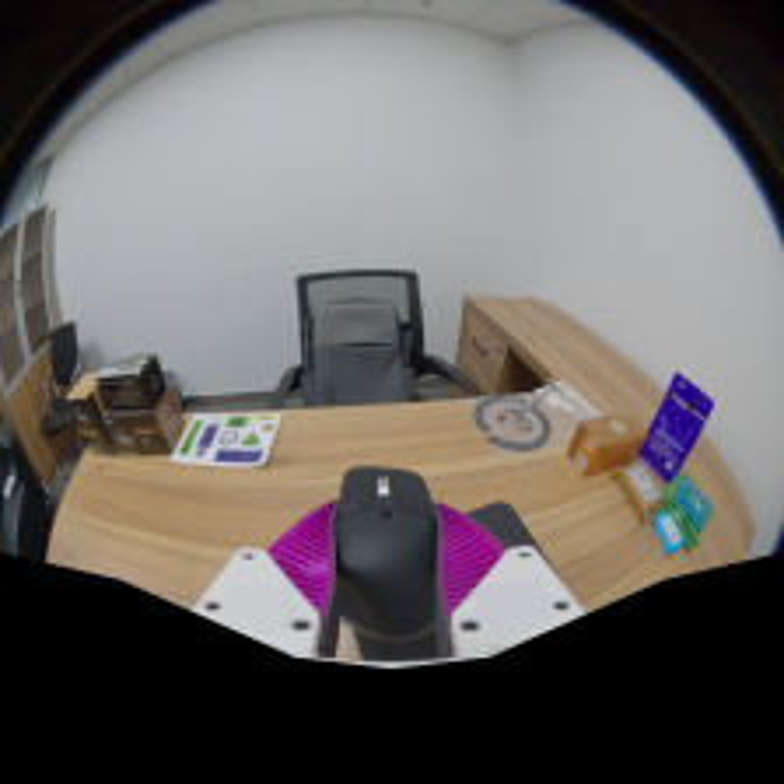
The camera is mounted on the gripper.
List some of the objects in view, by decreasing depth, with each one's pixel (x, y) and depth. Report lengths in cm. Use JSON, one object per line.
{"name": "wooden cabinet", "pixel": [488, 358], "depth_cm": 112.8}
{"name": "black office chair", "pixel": [362, 330], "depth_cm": 92.0}
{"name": "sticker sheet", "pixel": [208, 439], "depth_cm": 48.2}
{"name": "small brown box", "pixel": [596, 446], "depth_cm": 40.5}
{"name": "brown cardboard box", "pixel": [155, 432], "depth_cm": 40.3}

